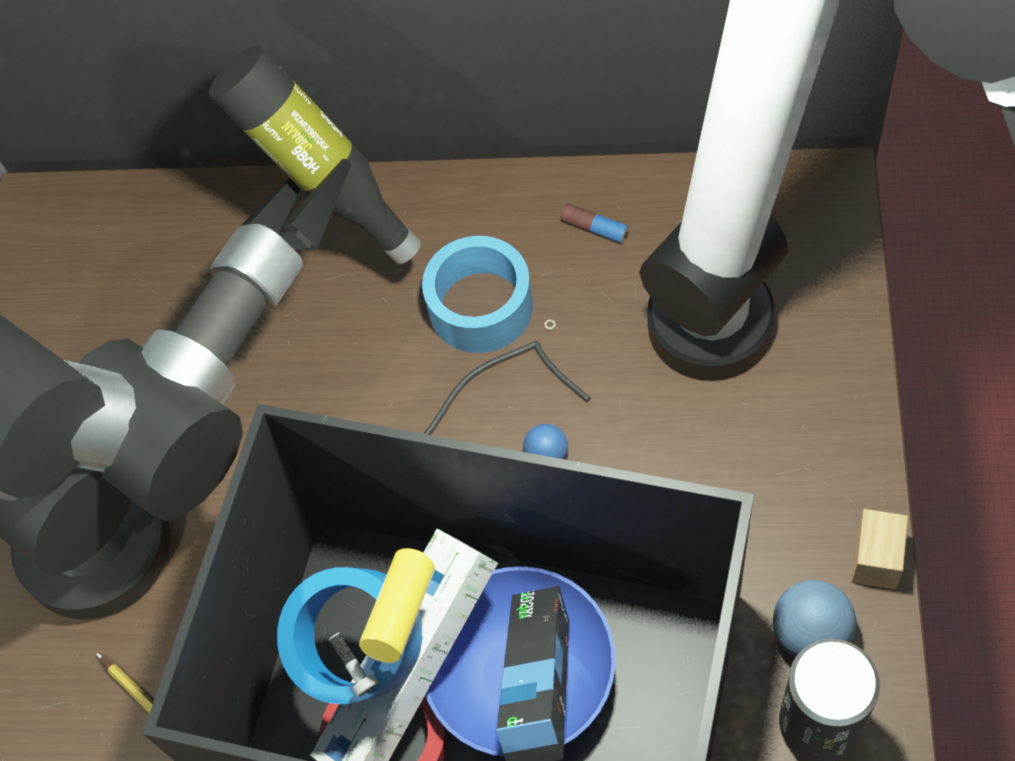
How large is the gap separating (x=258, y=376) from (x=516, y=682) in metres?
0.44

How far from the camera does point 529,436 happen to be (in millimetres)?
1328

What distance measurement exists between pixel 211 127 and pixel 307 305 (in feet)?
0.73

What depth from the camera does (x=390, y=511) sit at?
1279 millimetres

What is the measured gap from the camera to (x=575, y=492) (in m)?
1.14

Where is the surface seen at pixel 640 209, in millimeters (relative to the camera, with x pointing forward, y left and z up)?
(1468, -129, 166)

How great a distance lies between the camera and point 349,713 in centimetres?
118.7

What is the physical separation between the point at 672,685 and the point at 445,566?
0.719 feet

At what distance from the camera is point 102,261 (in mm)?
1498

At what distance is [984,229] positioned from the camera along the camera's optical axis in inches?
86.80

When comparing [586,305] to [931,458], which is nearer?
[586,305]

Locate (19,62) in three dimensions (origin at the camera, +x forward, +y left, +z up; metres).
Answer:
(1.438, 0.464, 0.303)

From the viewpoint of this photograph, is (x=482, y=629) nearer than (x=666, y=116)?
Yes

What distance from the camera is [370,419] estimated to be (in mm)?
1389

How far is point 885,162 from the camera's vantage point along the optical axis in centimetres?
227.4

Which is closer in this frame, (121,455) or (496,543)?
(121,455)

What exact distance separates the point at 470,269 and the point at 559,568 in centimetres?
31.3
